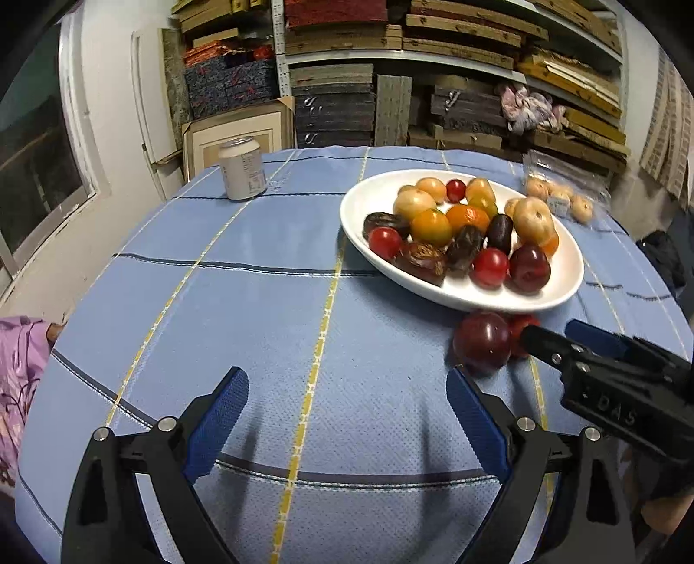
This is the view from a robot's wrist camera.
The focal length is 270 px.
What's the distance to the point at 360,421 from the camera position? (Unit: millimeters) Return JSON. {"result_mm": 144}
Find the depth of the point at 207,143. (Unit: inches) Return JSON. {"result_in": 42.8}
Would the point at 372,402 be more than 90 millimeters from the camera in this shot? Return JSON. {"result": true}
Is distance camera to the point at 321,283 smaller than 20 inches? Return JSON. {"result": true}
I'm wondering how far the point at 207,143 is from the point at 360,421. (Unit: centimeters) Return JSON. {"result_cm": 148.3}
